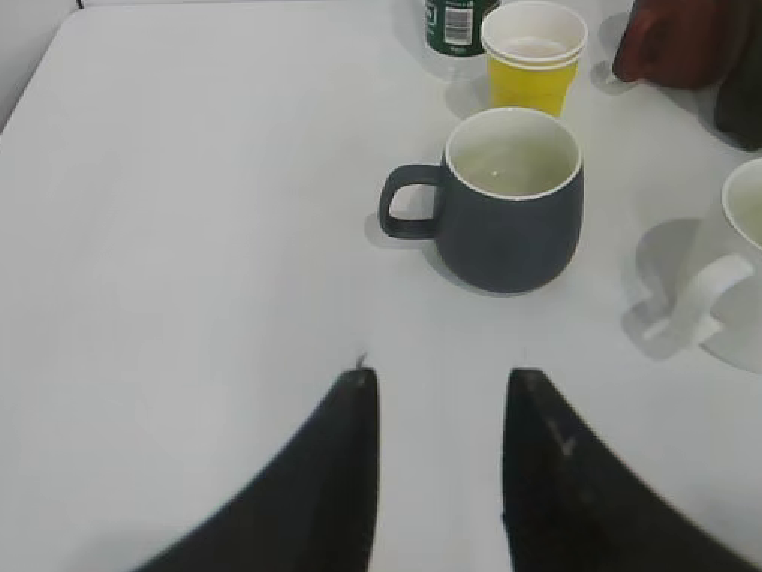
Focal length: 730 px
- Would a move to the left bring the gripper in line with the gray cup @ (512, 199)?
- nope
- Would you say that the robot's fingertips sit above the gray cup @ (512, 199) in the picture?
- nope
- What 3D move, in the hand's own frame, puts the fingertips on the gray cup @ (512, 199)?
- right by 4.3 centimeters, then down by 4.9 centimeters, then forward by 26.5 centimeters
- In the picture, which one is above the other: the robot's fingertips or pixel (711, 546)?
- the robot's fingertips
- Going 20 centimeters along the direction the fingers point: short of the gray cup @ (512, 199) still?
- yep
